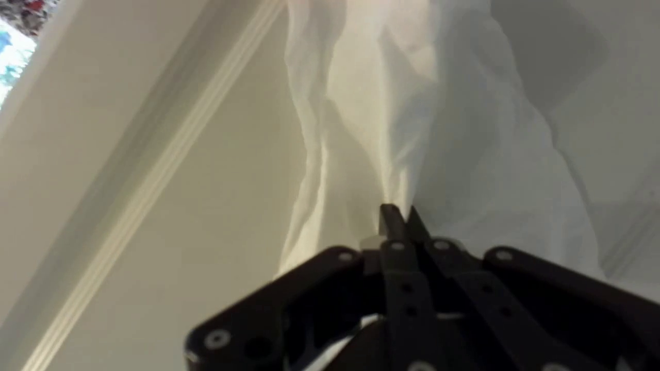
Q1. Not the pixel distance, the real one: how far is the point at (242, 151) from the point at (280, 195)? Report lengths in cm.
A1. About 3 cm, straight-line.

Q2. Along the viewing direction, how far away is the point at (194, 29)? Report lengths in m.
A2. About 0.18 m.

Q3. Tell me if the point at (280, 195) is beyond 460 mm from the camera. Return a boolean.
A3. False

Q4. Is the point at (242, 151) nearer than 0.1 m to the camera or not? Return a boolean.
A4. False

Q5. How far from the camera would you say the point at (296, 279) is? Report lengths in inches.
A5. Looks like 4 in.

